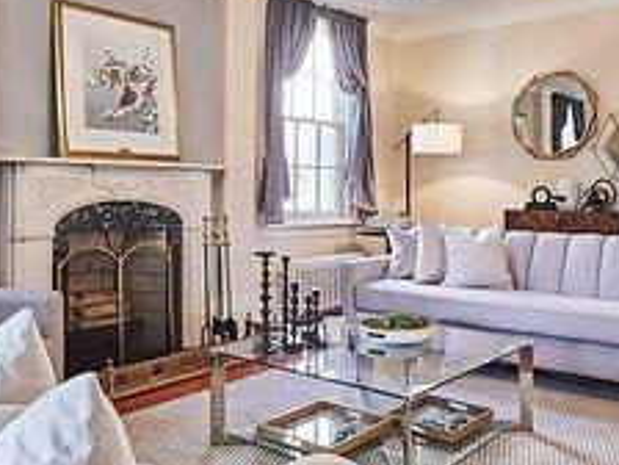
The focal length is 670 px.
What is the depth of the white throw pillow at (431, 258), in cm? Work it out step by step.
Edge pixels: (433, 224), (428, 284)
Real size ≈ 38.4 cm
Size in the image = √((433 - 428)² + (284 - 224)²) = 60 px
Depth = focal length · real size / size in the image = 670 · 38.4 / 60 = 428.8 cm
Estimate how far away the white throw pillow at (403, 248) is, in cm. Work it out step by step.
Edge pixels: (401, 226), (401, 278)
Real size ≈ 34.7 cm
Size in the image = 278 - 226 = 52 px
Depth = focal length · real size / size in the image = 670 · 34.7 / 52 = 447.1 cm
